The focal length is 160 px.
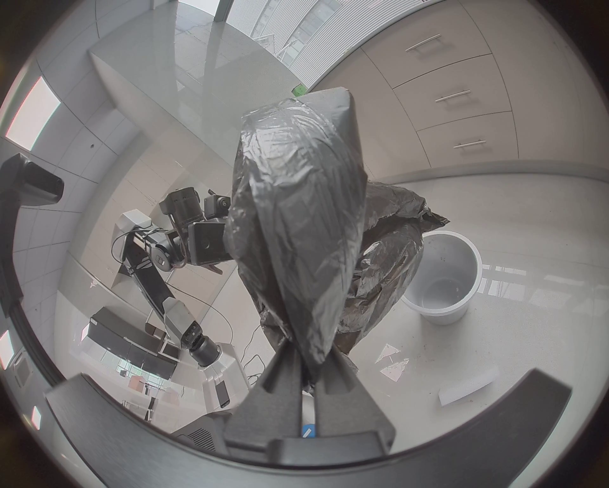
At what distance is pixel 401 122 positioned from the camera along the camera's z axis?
59.2 cm

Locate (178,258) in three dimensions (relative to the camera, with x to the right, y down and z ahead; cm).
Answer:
(-23.3, 2.6, 25.6)

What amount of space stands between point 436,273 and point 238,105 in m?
1.477

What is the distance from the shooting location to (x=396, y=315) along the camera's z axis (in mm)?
560

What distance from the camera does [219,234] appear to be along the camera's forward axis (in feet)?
0.587

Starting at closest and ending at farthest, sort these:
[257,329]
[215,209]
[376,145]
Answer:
[215,209], [376,145], [257,329]

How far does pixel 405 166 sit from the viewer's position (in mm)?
797

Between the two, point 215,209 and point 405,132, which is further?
point 405,132

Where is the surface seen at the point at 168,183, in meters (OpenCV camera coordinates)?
(-1.928, -0.856, 1.817)

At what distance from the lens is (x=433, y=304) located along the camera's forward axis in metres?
0.466

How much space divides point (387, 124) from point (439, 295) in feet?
2.578

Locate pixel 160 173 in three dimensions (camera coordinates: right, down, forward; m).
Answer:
(-2.000, -0.973, 1.692)

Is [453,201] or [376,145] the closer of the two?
[453,201]

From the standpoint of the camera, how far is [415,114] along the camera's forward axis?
1.693 ft

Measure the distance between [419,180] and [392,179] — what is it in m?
0.179

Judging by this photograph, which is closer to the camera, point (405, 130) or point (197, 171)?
point (405, 130)

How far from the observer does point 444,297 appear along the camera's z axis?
0.444 metres

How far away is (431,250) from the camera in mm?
428

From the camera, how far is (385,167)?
888 mm

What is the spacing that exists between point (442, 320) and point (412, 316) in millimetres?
151

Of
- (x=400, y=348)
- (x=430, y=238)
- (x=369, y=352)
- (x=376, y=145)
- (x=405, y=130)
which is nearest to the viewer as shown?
(x=430, y=238)

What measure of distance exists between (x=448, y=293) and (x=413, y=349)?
0.730 feet

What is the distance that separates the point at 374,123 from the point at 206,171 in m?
2.340
